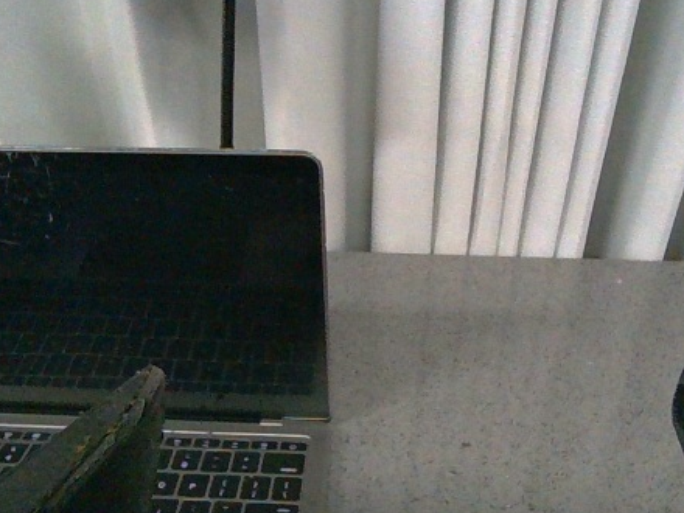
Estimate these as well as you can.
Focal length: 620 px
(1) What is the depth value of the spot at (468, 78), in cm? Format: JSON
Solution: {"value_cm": 51.8}
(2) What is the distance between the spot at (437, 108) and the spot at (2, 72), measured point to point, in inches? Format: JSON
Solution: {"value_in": 15.3}
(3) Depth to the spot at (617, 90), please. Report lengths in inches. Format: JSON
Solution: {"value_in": 20.5}
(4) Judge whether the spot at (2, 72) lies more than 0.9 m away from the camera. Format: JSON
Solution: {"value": false}
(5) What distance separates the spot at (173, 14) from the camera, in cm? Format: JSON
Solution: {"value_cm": 52.5}
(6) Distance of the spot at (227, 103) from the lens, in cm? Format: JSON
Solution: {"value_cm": 48.5}
